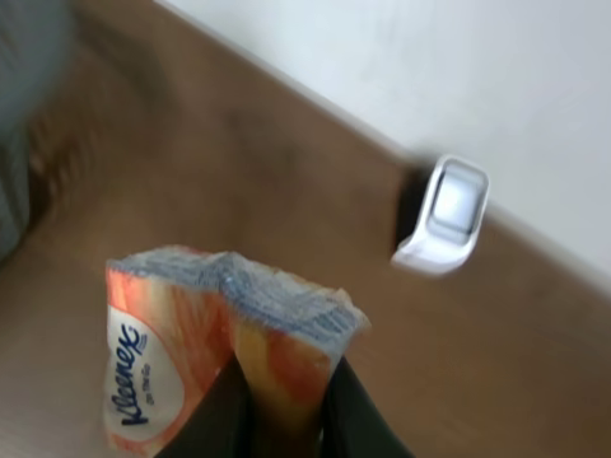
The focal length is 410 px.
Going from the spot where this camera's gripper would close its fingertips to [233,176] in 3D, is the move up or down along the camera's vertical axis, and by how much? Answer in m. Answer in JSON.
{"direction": "up", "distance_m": 0.098}

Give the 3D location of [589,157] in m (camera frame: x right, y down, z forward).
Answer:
(0.353, -0.090, 0.537)

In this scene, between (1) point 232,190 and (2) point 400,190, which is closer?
(1) point 232,190

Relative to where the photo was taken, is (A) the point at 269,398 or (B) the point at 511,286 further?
(B) the point at 511,286

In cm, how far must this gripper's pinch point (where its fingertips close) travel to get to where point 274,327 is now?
2.7

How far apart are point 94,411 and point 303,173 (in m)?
0.353

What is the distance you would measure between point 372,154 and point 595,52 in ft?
0.872

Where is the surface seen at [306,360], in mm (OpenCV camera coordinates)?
(0, 23, 72)

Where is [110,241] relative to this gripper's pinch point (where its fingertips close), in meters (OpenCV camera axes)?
(-0.196, -0.021, 0.321)

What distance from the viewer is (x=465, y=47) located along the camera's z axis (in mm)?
464

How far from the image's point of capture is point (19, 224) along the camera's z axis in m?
0.377

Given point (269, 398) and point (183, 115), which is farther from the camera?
point (183, 115)

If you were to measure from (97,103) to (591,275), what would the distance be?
0.788 meters

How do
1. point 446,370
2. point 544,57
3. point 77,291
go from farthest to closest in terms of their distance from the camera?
point 446,370 → point 544,57 → point 77,291

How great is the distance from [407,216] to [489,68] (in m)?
0.208

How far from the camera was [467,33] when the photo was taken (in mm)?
450

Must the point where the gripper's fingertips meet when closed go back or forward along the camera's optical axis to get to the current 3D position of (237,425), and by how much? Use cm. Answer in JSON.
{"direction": "back", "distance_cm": 3.2}

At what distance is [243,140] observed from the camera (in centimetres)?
51.8

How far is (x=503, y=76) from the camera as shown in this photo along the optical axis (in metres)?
0.479

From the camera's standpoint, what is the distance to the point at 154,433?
96mm

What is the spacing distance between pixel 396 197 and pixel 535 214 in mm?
235

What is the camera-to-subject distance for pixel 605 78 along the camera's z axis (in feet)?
1.465

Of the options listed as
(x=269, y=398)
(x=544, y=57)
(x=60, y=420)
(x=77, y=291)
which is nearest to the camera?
(x=269, y=398)

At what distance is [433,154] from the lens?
2.028 feet

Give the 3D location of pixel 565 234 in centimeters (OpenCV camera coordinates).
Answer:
(40.7, 0.9, 67.5)

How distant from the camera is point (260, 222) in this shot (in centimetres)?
49.4

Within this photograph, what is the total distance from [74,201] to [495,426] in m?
0.575
